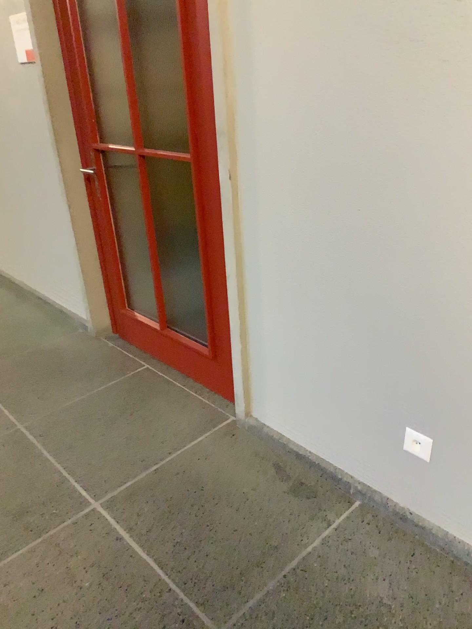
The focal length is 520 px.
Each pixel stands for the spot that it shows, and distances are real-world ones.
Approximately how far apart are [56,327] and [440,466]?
8.12ft

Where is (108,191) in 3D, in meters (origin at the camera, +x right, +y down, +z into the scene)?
(-0.68, -0.62, 2.79)

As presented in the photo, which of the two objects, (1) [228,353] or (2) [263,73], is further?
(1) [228,353]

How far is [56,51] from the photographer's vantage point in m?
2.44

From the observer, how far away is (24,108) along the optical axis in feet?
9.68

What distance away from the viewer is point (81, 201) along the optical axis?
9.10ft

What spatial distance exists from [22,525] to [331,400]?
117cm

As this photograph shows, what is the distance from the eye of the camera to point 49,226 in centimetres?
317

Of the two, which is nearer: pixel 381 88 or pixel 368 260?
pixel 381 88

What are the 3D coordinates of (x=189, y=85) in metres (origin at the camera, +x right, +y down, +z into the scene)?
(-0.16, -0.79, 1.87)

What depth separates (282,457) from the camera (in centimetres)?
206

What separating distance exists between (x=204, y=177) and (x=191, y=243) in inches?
60.0

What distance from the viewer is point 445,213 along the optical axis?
4.24 ft

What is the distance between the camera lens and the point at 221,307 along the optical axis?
87.4 inches

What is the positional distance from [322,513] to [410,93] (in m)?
1.35

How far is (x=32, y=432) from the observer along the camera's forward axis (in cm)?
231

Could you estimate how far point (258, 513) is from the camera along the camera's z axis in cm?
183

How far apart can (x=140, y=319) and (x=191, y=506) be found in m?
1.22

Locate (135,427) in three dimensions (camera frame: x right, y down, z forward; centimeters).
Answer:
(-44, 53, 231)

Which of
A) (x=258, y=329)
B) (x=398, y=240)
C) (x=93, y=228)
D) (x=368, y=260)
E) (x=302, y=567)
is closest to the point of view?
(x=398, y=240)

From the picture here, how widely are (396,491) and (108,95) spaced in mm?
2091

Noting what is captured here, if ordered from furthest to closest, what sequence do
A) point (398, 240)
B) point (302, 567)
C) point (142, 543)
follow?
point (142, 543)
point (302, 567)
point (398, 240)

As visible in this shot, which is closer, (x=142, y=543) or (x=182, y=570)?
(x=182, y=570)
